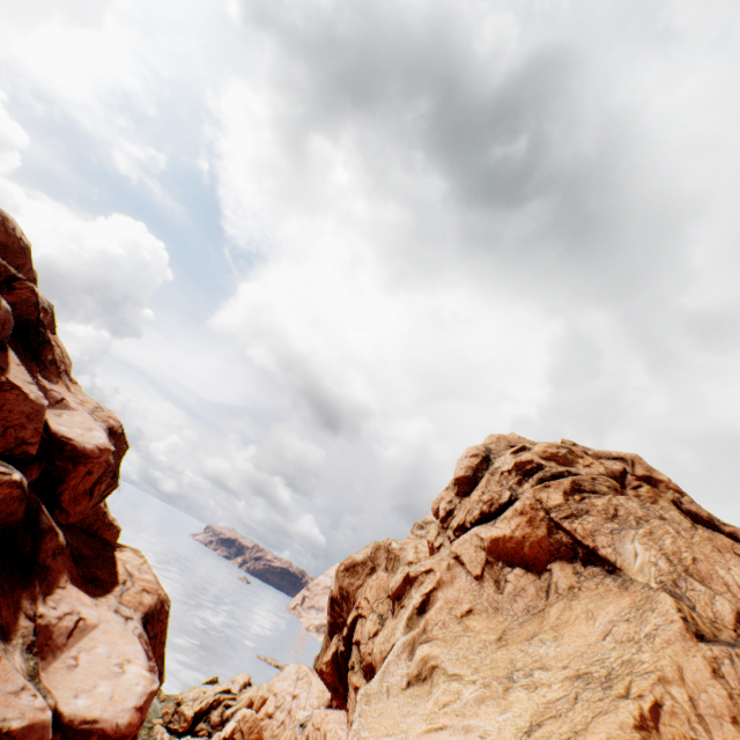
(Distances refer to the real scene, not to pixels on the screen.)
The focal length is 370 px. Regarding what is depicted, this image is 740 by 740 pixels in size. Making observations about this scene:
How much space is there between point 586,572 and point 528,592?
3318 mm

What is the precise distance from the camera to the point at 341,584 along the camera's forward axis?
3700 cm

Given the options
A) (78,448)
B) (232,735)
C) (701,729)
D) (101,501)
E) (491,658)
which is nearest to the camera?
(701,729)

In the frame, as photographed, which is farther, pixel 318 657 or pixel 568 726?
pixel 318 657

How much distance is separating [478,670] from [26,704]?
1676 centimetres

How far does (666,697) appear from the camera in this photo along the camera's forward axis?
498 inches

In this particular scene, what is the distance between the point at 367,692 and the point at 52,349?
1260 inches

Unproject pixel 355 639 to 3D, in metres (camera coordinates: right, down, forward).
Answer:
(-0.89, 16.62, 22.78)

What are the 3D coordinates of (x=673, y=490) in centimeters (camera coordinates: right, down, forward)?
(2226, 886, 2714)

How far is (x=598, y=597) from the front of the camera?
1761cm

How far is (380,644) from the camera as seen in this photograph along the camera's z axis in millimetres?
18812

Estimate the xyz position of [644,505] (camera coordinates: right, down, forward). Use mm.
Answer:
(16409, 8118, 22109)

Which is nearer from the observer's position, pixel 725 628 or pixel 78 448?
pixel 725 628

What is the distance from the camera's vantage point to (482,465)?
27172 millimetres

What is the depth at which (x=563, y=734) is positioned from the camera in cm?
1184

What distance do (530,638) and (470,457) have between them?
12.4 meters

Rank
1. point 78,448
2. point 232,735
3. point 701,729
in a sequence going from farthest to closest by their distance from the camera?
point 232,735
point 78,448
point 701,729

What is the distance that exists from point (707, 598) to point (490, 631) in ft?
32.3

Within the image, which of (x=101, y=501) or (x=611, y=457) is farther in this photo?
(x=101, y=501)

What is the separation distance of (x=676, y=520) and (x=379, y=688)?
62.3 ft

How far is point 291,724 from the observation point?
123 feet

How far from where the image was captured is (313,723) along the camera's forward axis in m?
30.2

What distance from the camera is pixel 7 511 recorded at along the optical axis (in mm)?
17547
